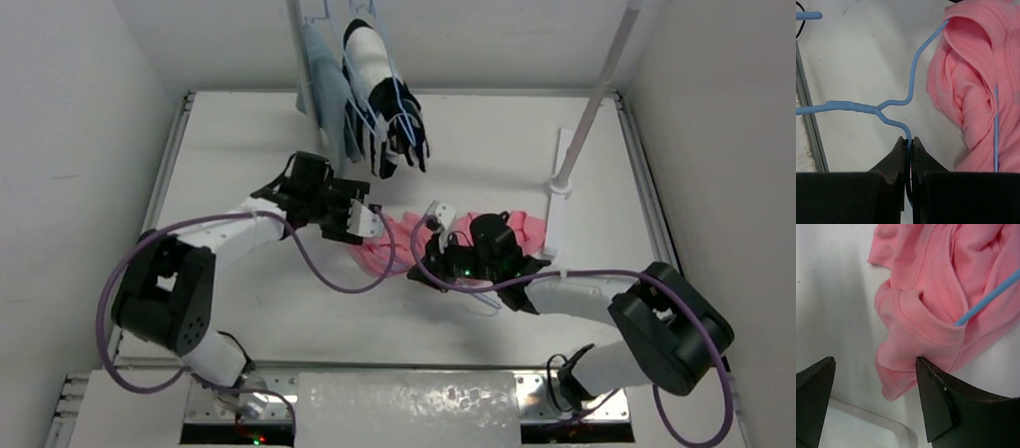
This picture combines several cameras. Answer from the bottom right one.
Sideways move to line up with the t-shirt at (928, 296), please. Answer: 4.3 centimetres right, more or less.
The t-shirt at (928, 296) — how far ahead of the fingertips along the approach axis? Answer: Still 3.8 centimetres.
